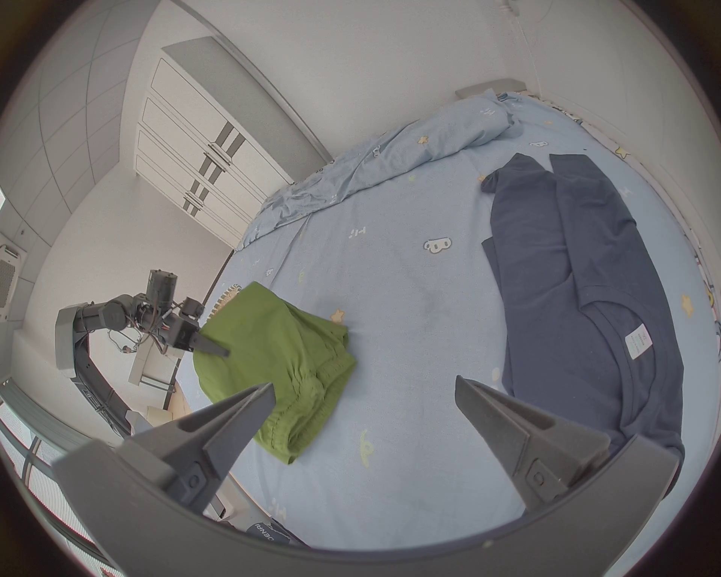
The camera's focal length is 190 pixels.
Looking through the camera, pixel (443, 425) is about 19.5 centimetres away.
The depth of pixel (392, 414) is 23.5 centimetres.
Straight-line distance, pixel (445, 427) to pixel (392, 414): 7.3 centimetres.
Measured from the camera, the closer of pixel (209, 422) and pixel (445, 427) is pixel (209, 422).
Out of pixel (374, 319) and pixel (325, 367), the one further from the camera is pixel (374, 319).
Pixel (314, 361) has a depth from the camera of 27.9 centimetres.
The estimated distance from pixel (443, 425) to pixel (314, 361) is 19.7 centimetres.
